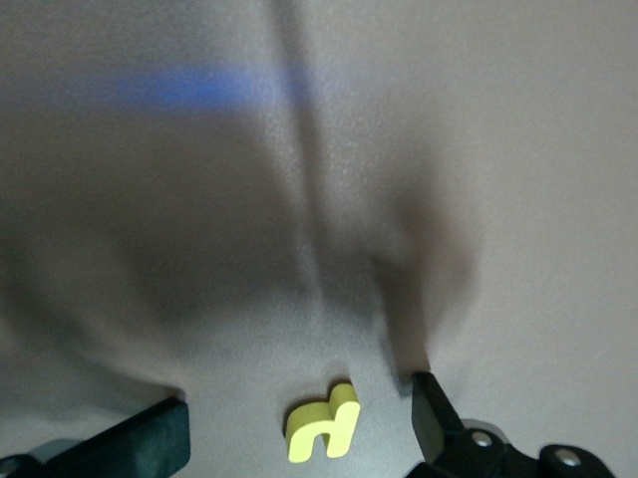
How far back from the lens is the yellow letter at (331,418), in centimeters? 13 centimetres
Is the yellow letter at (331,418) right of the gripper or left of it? right
